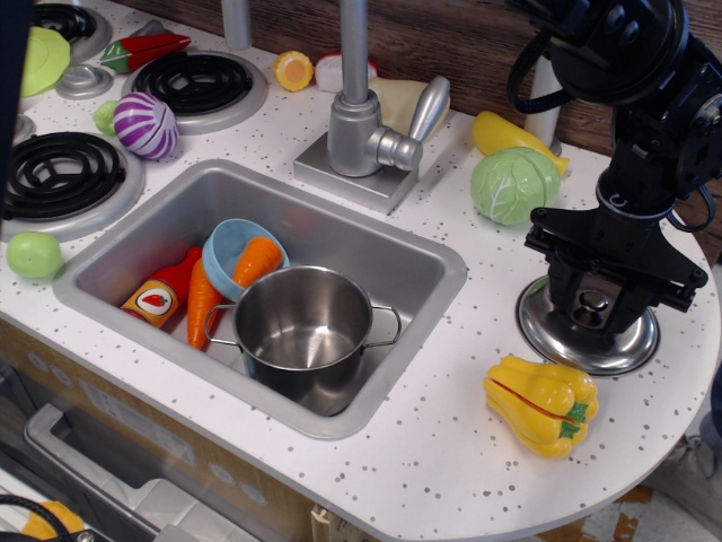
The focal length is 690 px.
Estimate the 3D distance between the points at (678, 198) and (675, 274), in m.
0.060
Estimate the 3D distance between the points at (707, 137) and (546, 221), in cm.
11.5
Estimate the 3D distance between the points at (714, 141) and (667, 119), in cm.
5.1
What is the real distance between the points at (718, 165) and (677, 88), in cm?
8.4
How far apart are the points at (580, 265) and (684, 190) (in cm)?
9.5
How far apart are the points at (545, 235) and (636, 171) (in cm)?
9.4
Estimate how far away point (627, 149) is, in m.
0.337
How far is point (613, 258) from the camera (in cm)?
39.1
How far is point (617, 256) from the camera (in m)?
0.389
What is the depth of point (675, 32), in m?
0.239
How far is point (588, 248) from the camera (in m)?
0.397
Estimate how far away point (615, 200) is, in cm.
35.8
